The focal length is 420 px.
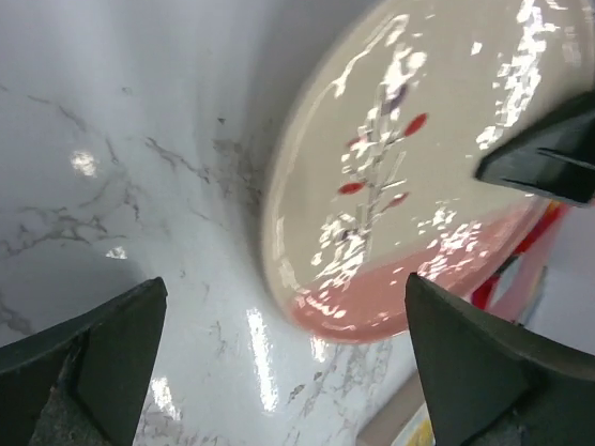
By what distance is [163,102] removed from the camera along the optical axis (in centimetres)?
14.2

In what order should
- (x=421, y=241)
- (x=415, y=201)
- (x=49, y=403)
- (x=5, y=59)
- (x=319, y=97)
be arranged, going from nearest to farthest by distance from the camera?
(x=49, y=403)
(x=5, y=59)
(x=319, y=97)
(x=415, y=201)
(x=421, y=241)

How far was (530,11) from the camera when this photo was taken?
19.2 centimetres

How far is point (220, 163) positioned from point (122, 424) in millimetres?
99

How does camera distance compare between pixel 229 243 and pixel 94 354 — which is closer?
pixel 94 354

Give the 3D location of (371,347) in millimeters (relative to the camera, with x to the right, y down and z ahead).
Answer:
(57, 95, 320)

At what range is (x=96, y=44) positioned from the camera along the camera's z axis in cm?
12.2

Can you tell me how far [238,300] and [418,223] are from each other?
0.389ft

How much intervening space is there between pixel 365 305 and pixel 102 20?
20.5 cm

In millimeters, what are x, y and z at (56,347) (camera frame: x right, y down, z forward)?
(-49, 25, 83)

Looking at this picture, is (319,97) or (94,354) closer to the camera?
(94,354)

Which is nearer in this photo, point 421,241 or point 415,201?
point 415,201

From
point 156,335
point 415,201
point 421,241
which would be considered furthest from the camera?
point 421,241

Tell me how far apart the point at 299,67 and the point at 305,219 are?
0.069m

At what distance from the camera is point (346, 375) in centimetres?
29.7

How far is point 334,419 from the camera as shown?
0.299 meters

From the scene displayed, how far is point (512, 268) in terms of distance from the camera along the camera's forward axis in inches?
20.56

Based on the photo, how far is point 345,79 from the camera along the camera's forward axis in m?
0.172

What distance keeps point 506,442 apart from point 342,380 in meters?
0.227

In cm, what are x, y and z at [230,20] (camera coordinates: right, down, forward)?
(-2.5, -7.5, 15.6)

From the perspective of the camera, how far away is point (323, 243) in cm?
21.3

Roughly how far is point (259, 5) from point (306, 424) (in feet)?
0.793

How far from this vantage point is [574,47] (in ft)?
0.701
